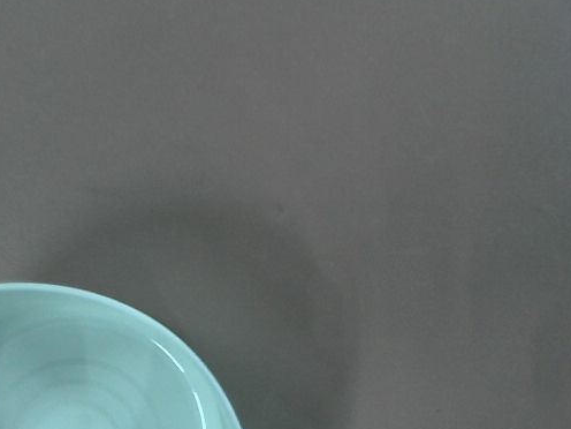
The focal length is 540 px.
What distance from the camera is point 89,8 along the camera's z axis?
0.575 feet

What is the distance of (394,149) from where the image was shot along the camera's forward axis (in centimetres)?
18.1

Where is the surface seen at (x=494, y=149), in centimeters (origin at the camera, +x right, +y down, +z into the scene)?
(7.1, -2.2, 18.3)

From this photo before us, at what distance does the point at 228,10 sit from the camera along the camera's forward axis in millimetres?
178

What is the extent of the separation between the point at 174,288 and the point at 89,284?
28 mm

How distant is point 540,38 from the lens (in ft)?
0.60

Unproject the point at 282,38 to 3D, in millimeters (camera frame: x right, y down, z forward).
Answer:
(-1, -59, 179)

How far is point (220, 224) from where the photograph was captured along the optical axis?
0.580ft

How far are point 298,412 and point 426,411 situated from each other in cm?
4.3

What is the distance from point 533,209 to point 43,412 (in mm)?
176

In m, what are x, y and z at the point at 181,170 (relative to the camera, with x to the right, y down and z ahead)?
(-0.034, -0.015, 0.176)

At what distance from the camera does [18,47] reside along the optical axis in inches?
6.84

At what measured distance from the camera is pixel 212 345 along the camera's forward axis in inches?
6.93

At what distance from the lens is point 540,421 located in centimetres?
18.2

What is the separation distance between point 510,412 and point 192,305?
113 mm

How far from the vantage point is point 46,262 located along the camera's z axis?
0.568 feet
